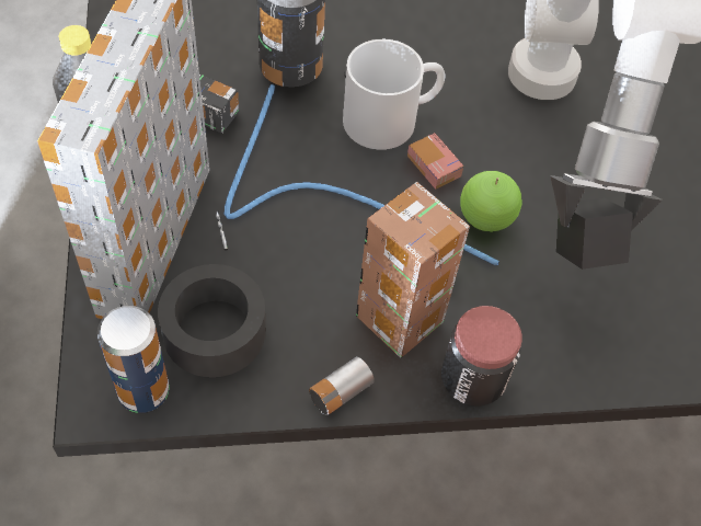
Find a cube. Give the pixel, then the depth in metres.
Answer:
(596,235), 0.972 metres

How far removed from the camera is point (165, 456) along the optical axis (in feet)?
5.446

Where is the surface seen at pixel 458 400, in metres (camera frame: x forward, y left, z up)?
(1.011, -0.113, -0.144)

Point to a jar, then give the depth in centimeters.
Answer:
[481, 355], 93.7 centimeters

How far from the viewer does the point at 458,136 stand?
1217mm

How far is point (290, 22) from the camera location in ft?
3.764

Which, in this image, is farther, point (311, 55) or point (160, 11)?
point (311, 55)

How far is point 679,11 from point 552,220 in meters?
0.316

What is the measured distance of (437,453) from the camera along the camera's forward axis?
5.545 feet

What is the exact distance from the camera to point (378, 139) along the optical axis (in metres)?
1.183

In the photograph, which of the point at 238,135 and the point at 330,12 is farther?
the point at 330,12

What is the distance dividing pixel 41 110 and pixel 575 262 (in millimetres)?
1434

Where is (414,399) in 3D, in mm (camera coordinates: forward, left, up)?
(1016, -67, -143)

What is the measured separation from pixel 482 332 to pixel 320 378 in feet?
0.607

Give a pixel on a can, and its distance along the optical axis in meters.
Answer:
(134, 358), 0.889 meters

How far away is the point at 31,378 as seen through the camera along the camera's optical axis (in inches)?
67.93

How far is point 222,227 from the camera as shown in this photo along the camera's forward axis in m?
1.122

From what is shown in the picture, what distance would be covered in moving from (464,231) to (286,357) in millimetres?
250

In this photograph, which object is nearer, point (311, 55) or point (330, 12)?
point (311, 55)

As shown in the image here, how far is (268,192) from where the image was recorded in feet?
3.757

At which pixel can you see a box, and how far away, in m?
(435, 161), 1.164 m
